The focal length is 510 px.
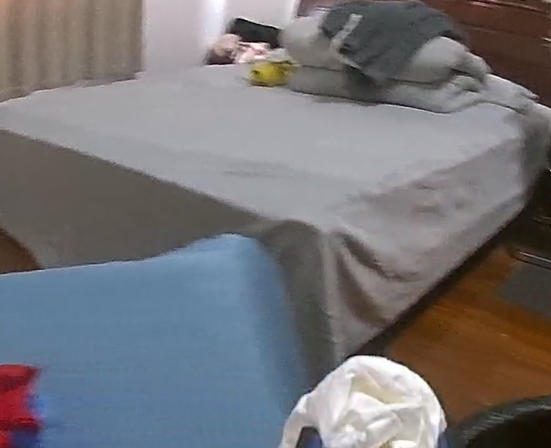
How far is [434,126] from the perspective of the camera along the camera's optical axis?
1510mm

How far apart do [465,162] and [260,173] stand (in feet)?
2.129

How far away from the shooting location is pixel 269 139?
48.51 inches

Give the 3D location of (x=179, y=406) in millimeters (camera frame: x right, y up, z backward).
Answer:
(-74, -129, -351)

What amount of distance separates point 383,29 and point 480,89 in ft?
1.976

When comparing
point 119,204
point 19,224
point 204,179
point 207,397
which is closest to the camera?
point 207,397

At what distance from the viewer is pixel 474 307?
4.684 ft

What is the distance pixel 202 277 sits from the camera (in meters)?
0.529

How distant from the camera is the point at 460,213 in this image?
4.393ft

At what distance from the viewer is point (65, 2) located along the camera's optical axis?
238.2 centimetres

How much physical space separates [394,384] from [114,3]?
2.969 metres

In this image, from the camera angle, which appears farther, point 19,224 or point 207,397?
point 19,224

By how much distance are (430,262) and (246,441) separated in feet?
3.282

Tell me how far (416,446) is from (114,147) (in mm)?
1246

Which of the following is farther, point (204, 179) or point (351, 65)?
point (351, 65)

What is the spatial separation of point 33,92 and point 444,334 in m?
2.286

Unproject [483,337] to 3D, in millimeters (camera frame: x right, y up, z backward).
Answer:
(563, -302, -1279)

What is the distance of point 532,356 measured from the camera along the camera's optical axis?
1.200 m

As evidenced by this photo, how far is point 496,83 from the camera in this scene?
215.4 centimetres

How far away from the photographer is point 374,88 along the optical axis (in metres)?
1.819

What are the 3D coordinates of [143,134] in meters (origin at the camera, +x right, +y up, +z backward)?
(-0.347, 0.238, -1.285)

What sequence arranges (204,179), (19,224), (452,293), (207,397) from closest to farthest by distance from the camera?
(207,397) → (204,179) → (452,293) → (19,224)

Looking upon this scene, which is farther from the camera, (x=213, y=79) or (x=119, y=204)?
(x=213, y=79)
